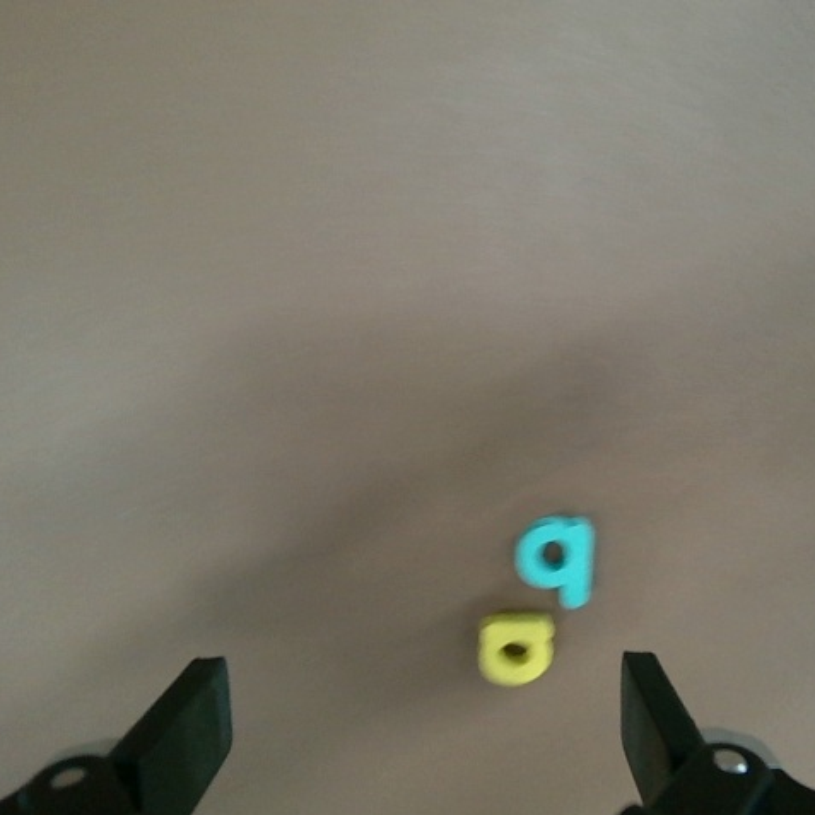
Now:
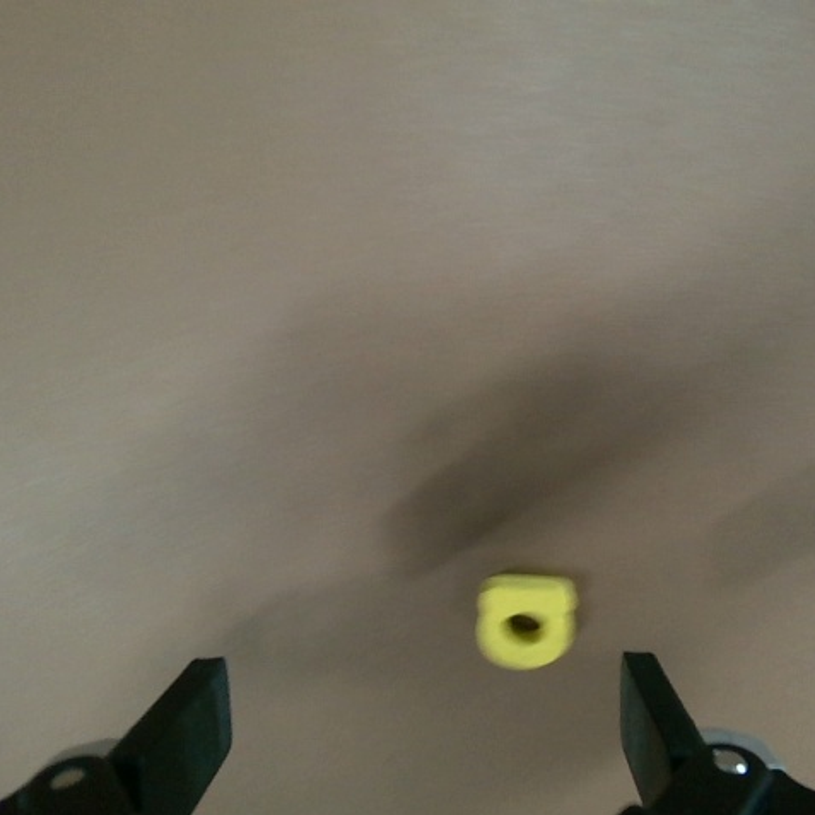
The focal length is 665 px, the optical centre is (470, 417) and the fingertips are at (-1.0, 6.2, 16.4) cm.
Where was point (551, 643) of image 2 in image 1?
[535, 664]
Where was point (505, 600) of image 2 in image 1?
[500, 633]
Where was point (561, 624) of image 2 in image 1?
[543, 649]
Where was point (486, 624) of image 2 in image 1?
[485, 652]
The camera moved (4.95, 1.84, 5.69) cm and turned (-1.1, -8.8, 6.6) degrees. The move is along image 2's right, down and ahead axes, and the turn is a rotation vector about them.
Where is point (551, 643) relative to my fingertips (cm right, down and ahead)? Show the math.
Match in image 1: (535, 664)
Lens distortion: small
With the camera's turn undone = (535, 664) rotated by (1.1, 8.8, -6.6) degrees = (668, 642)
Disparity in x = 668 - 551 = 117 px
Pixels from centre = 668 - 470 = 198 px
Depth = (focal length × move right - pixels from centre × move ahead) / disparity = (665 × 4.95 - 198 × 5.69) / 117 = (3291.75 - 1126.62) / 117 = 2165.13 / 117 = 18.5 cm
Right of the camera = (x - centre x) × depth / focal length = (551 - 470) × 18.5 / 665 = 2.3 cm
Down from the camera = (y - centre y) × depth / focal length = (643 - 417) × 18.5 / 665 = 6.3 cm
From the fingertips = (right, down, depth) - fingertips = (2.3, 6.3, 18.5) - (-1.0, 6.2, 16.4) = (3.3, 0.1, 2.1) cm
Between the fingers? no
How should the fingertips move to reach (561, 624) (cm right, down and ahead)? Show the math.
Match in image 1: (543, 649)
Lens distortion: small
With the camera's turn undone = (543, 649) rotated by (1.1, 8.8, -6.6) degrees = (674, 626)
Disparity in x = 674 - 561 = 113 px
Pixels from centre = 674 - 470 = 204 px
Depth = (focal length × move right - pixels from centre × move ahead) / disparity = (665 × 4.95 - 204 × 5.69) / 113 = (3291.75 - 1160.76) / 113 = 2130.99 / 113 = 18.9 cm
Right of the camera = (x - centre x) × depth / focal length = (561 - 470) × 18.9 / 665 = 2.6 cm
Down from the camera = (y - centre y) × depth / focal length = (624 - 417) × 18.9 / 665 = 5.9 cm
From the fingertips = (right, down, depth) - fingertips = (2.6, 5.9, 18.9) - (-1.0, 6.2, 16.4) = (3.6, -0.3, 2.5) cm
Between the fingers? no
